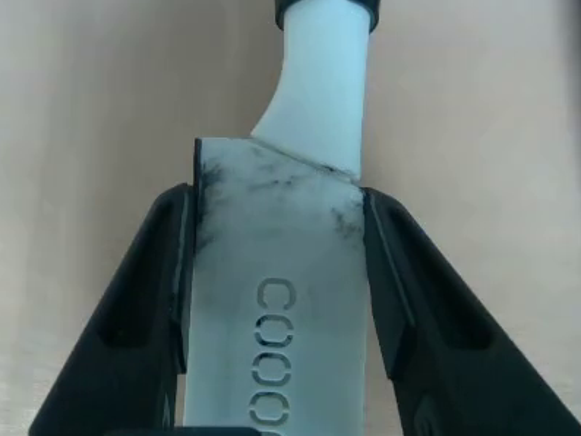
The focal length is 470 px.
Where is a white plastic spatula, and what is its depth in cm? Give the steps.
Position in the image: (278, 306)
Edge pixels: (199, 205), (361, 212)
Apparent size = √((361 - 199)² + (212 - 205)²) = 162 px
Real size ≈ 4.4 cm
Distance = focal length × real size / apparent size = 470 × 4.4 / 162 = 12.8 cm
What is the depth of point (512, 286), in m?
0.199
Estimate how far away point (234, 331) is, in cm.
12.2
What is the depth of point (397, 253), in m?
0.106
